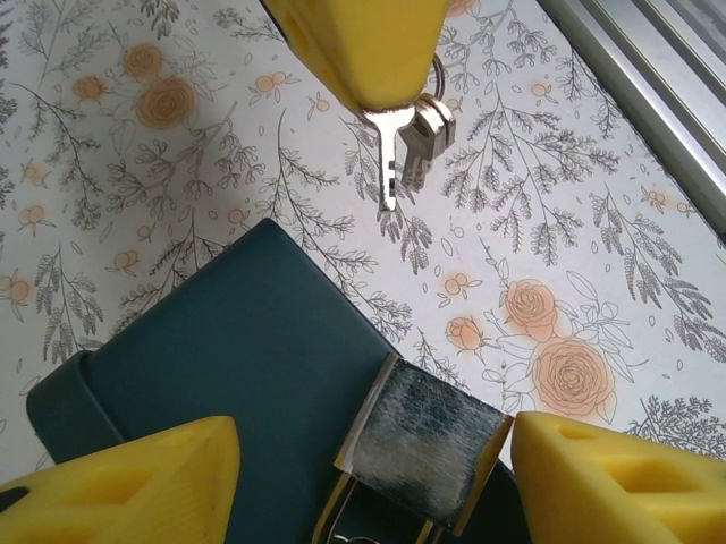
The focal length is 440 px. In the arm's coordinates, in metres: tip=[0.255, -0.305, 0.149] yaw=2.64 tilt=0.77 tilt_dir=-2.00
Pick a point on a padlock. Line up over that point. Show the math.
Padlock: pixel (429, 443)
Going straight down, the gripper lands at: (375, 434)
Error right in the picture ≈ 0.010 m
Error up in the picture ≈ -0.002 m
Picture right, in the arm's axes = (cos(yaw), sin(yaw)) = (cos(2.64), sin(2.64)) = (-0.877, 0.481)
Picture up, in the arm's axes = (-sin(yaw), cos(yaw)) = (-0.481, -0.877)
Move = error right × picture right + error up × picture up = 0.010 × (-0.877, 0.481) + (-0.002) × (-0.481, -0.877) = (-0.008, 0.007) m
Goal = tip + move = (0.255, -0.305) + (-0.008, 0.007) = (0.247, -0.298) m
Length of the move = √((-0.008)² + 0.007²) = 0.011 m
Lined up before moving (within 0.02 m)? 0.011 < 0.02, so yes
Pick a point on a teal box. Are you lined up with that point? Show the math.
Teal box: pixel (238, 373)
Going straight down, the gripper lands at: (375, 434)
Error right in the picture ≈ -0.034 m
Error up in the picture ≈ 0.013 m
Picture right, in the arm's axes = (cos(yaw), sin(yaw)) = (cos(2.64), sin(2.64)) = (-0.877, 0.481)
Picture up, in the arm's axes = (-sin(yaw), cos(yaw)) = (-0.481, -0.877)
Move = error right × picture right + error up × picture up = -0.034 × (-0.877, 0.481) + 0.013 × (-0.481, -0.877) = (0.024, -0.028) m
Goal = tip + move = (0.255, -0.305) + (0.024, -0.028) = (0.279, -0.333) m
Length of the move = √(0.024² + (-0.028)²) = 0.037 m
Lined up (within 0.02 m)? 0.037 ≥ 0.02, so no
